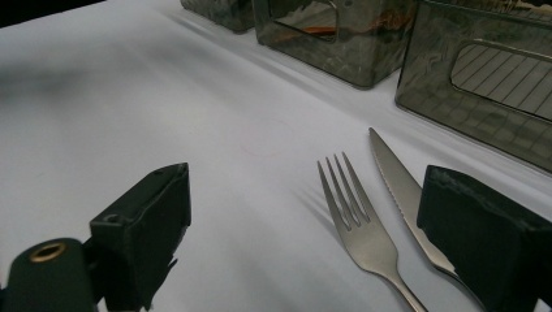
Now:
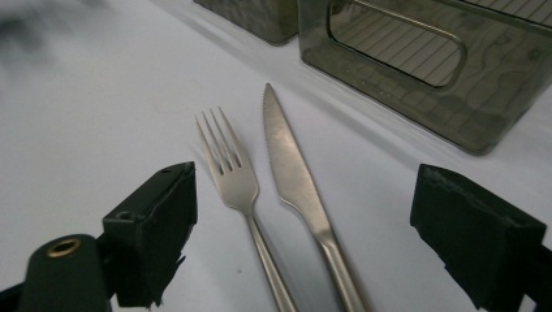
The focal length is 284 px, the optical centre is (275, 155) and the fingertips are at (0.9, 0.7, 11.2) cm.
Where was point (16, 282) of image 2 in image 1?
out of view
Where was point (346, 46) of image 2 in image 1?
[471, 93]
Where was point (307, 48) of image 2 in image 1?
[405, 93]
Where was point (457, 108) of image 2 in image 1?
out of view
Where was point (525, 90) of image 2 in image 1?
out of view
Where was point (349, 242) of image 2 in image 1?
out of view
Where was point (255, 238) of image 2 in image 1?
[415, 309]
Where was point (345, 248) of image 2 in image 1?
out of view
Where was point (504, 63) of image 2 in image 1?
out of view
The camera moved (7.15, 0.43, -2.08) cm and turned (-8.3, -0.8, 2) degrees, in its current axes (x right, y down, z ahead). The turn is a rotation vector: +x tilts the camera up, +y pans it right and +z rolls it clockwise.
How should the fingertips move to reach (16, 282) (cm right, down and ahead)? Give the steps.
Same point in image 1: out of view, so can't triangulate
Depth by eye ≈ 14.2 cm
Right of the camera ≈ -13.1 cm
Down from the camera ≈ 6.4 cm
From the fingertips = (right, down, depth) − fingertips = (-13.1, 6.4, 14.2) − (0.9, 0.7, 11.2) = (-14.0, 5.7, 3.0) cm
Between the fingers? no
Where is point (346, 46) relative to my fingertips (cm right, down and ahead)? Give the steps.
Same point in image 1: (471, 93)
Lens distortion: small
Without the rotation = (471, 93) rotated by (8.3, 0.8, -2) degrees = (483, 40)
Parallax in x = 483 − 346 = 137 px
Pixels from centre = 483 − 275 = 208 px
Depth = (focal length × move right − pixels from centre × move ahead) / parallax = (284 × 7.15 − 208 × (-2.08)) / 137 = (2030.6 − (-432.64)) / 137 = 2463.24 / 137 = 18.0 cm
Right of the camera = (x − centre x) × depth / focal length = (346 − 275) × 18.0 / 284 = 4.5 cm
Down from the camera = (y − centre y) × depth / focal length = (46 − 155) × 18.0 / 284 = -6.9 cm
From the fingertips = (right, down, depth) − fingertips = (4.5, -6.9, 18.0) − (0.9, 0.7, 11.2) = (3.6, -7.6, 6.8) cm
Between the fingers? no
